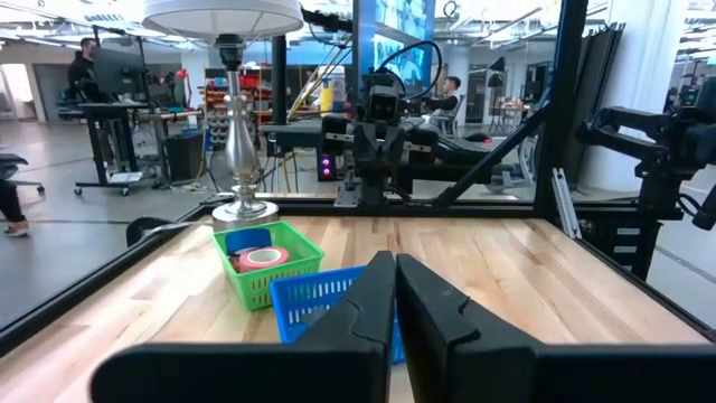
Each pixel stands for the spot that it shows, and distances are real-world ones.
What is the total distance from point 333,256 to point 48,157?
4.99 metres

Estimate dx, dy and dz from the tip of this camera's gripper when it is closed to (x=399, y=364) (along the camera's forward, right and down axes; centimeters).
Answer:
(21.9, 2.5, 12.7)

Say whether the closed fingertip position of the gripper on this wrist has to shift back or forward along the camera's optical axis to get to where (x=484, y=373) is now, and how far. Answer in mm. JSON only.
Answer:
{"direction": "back", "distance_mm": 64}

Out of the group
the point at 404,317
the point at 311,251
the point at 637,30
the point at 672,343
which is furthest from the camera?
the point at 637,30

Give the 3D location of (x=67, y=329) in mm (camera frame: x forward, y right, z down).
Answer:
(386, -317, 135)

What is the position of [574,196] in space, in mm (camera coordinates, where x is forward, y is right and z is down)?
(679, 402, -14)

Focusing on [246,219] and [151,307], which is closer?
[151,307]

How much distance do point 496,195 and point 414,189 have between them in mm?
171

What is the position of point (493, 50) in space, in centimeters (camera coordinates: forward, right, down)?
(323.9, 119.2, -137.8)

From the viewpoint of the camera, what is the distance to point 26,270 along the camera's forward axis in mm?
2003

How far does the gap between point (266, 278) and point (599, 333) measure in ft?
1.16

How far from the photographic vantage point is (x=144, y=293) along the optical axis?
446 mm

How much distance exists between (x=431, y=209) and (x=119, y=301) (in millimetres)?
503

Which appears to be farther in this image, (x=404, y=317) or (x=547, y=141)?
(x=547, y=141)

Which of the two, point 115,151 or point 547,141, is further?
point 115,151

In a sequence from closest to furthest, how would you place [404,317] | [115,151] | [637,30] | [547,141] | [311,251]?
[404,317], [311,251], [547,141], [637,30], [115,151]

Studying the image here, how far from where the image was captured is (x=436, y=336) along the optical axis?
0.06m

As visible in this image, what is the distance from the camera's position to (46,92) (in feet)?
13.90

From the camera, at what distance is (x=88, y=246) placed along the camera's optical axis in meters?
2.26

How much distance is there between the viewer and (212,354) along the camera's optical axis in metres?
0.04

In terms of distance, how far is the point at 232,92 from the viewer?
58.4 cm

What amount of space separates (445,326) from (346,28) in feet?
3.57

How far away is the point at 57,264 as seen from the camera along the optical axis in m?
2.05

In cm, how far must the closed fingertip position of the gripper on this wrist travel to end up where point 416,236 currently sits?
48.9

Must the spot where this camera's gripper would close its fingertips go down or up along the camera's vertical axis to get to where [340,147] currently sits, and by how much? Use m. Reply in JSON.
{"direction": "up", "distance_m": 0.118}

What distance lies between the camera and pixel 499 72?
3.15m

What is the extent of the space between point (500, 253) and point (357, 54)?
570 mm
